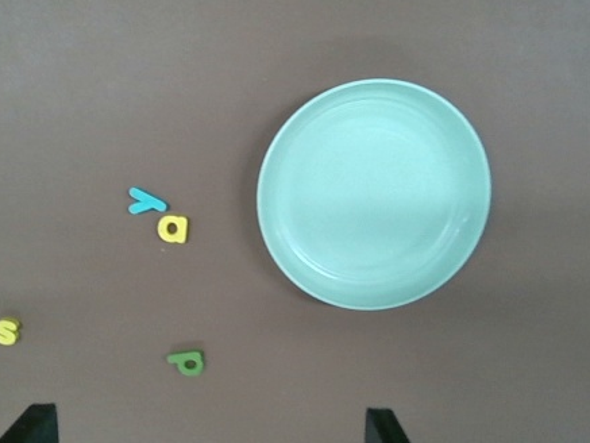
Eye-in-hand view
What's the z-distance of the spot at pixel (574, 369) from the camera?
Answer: 52.8 centimetres.
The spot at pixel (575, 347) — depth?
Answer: 52.3 centimetres.
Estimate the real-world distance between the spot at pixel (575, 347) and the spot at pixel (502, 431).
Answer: 10.9 centimetres.
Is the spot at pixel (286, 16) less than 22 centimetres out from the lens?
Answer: No.
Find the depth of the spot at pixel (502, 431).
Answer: 53.7 centimetres.
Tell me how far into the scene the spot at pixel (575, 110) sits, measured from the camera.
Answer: 47.6 centimetres.
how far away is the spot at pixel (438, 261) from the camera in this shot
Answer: 48.1 centimetres.
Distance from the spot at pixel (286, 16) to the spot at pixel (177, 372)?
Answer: 34.1 centimetres.
